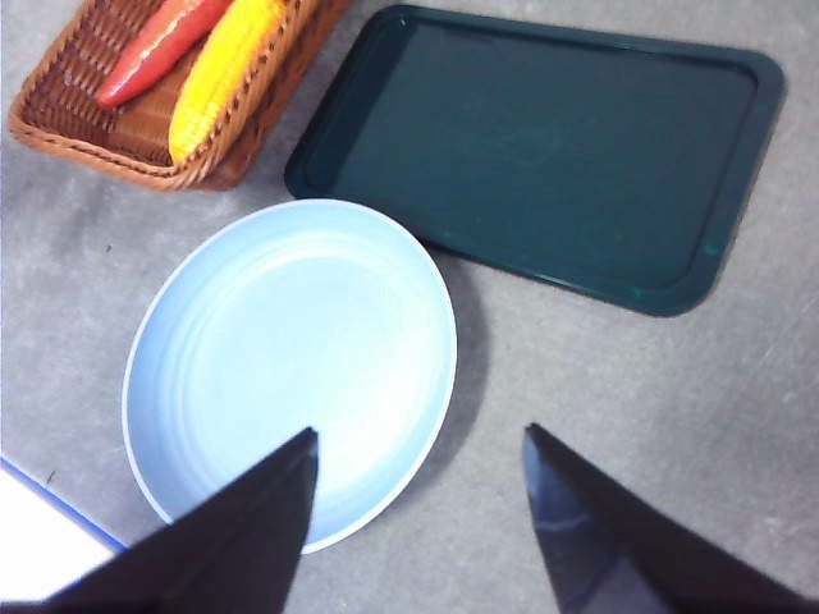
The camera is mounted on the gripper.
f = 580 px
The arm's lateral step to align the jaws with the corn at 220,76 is 0.12 m to the left.
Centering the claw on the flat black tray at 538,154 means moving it 0.07 m to the right and 0.03 m up.
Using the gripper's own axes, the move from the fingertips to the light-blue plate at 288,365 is 0.08 m to the left, 0.08 m down and 0.20 m forward.
